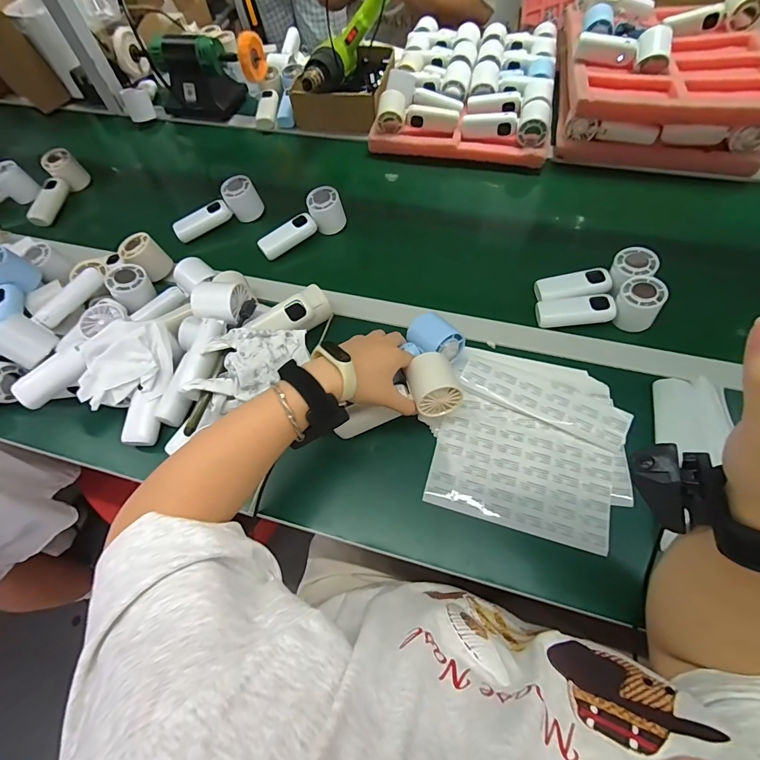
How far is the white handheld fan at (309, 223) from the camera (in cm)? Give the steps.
Opposite edges: (257, 243), (343, 207)
Physical span ≈ 15.6 cm
Span in pixels = √((343 - 257)² + (243 - 207)²) = 93 px
Focal length ≈ 400 px
Distance = focal length · physical span / span in pixels = 400 · 15.6 / 93 = 67.1 cm
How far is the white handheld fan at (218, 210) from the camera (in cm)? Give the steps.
Opposite edges: (176, 236), (257, 191)
Physical span ≈ 16.0 cm
Span in pixels = √((257 - 176)² + (236 - 191)²) = 93 px
Distance = focal length · physical span / span in pixels = 400 · 16.0 / 93 = 68.8 cm
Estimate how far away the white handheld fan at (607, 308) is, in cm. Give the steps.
Opposite edges: (538, 299), (665, 304)
Physical span ≈ 17.7 cm
Span in pixels = √((665 - 538)² + (304 - 299)²) = 127 px
Distance = focal length · physical span / span in pixels = 400 · 17.7 / 127 = 55.7 cm
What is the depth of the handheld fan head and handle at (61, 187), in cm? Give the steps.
Opposite edges: (79, 162), (26, 217)
Physical span ≈ 14.5 cm
Span in pixels = √((79 - 26)² + (217 - 162)²) = 76 px
Distance = focal length · physical span / span in pixels = 400 · 14.5 / 76 = 76.3 cm
